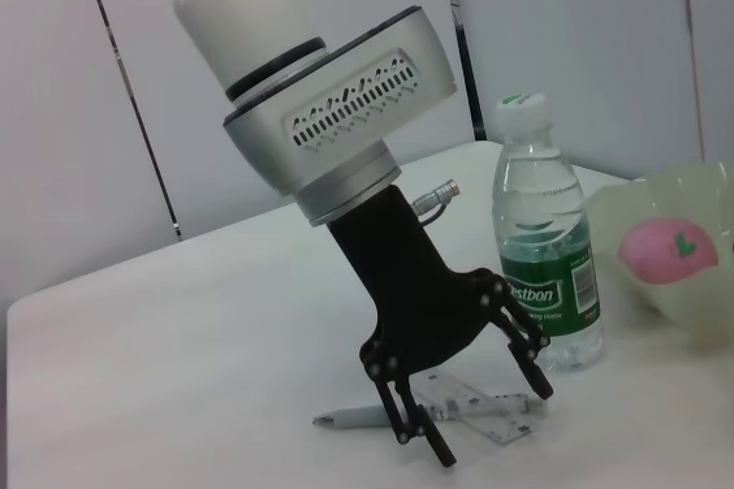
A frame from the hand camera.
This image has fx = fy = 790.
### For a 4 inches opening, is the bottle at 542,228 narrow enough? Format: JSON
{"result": true}

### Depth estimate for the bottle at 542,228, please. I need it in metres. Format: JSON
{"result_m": 0.480}

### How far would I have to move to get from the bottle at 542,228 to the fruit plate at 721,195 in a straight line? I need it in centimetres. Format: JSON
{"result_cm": 23.9}

